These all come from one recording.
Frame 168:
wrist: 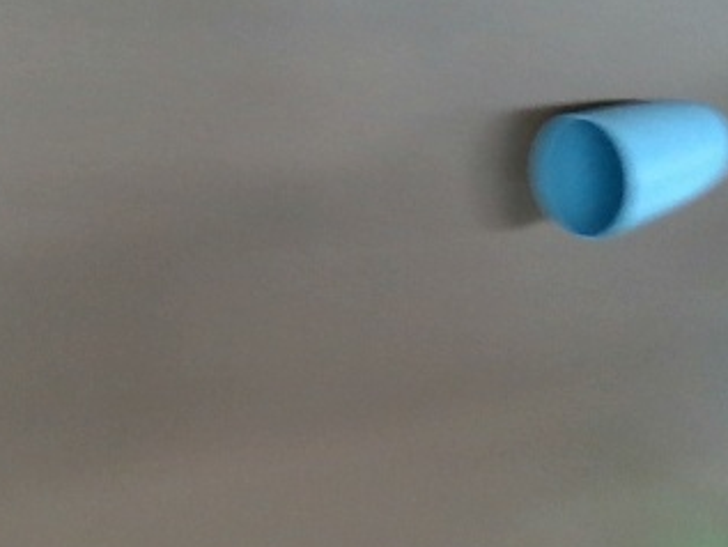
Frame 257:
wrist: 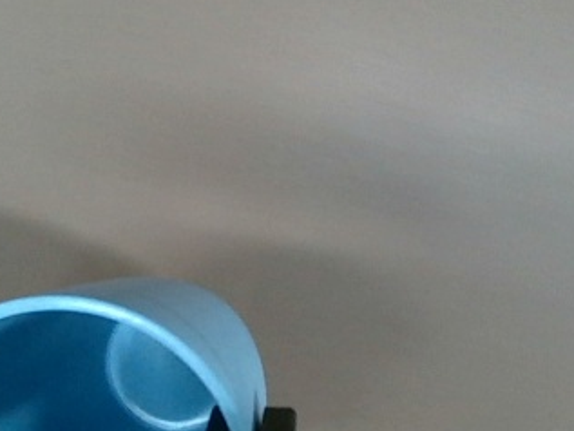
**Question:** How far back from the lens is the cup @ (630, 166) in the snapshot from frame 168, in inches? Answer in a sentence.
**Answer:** The depth is 20.7 inches.

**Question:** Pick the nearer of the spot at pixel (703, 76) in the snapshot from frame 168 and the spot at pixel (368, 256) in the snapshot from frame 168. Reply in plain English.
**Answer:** The spot at pixel (368, 256) in the snapshot from frame 168, I think.

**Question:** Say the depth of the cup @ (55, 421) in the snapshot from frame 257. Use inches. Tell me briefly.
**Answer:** Maybe 7.6 inches.

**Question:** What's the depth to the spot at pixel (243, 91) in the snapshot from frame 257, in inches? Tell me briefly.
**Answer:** Around 10.6 inches.

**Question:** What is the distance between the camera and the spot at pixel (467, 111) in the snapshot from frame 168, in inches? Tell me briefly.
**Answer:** About 21.3 inches.

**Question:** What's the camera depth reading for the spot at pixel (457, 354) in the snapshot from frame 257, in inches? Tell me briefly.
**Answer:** Roughly 12.4 inches.

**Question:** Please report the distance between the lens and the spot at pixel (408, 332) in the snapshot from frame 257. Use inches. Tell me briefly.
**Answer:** Looks like 12.2 inches.

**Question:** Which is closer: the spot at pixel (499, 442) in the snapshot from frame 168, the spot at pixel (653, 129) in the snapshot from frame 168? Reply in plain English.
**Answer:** Looks like the spot at pixel (653, 129) in the snapshot from frame 168.

